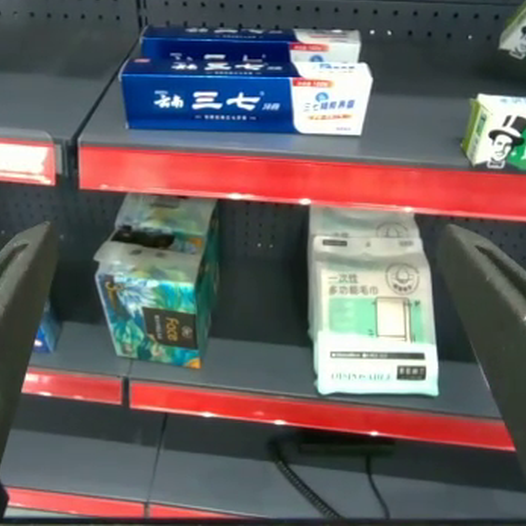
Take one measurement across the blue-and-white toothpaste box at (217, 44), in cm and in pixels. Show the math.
Actual span ≈ 22.7 cm
Endpoints: (141, 43), (359, 46)
Span in pixels = √((359 − 141)² + (46 − 43)²) = 218 px
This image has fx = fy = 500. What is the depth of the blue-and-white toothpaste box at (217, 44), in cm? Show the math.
Distance = focal length × actual span / span in pixels = 500 × 22.7 / 218 = 52.1 cm
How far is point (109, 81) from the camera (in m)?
0.563
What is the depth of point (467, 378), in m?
0.747
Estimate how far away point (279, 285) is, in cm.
88.8
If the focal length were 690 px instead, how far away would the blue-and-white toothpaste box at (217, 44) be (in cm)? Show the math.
Distance = focal length × actual span / span in pixels = 690 × 22.7 / 218 = 71.8 cm
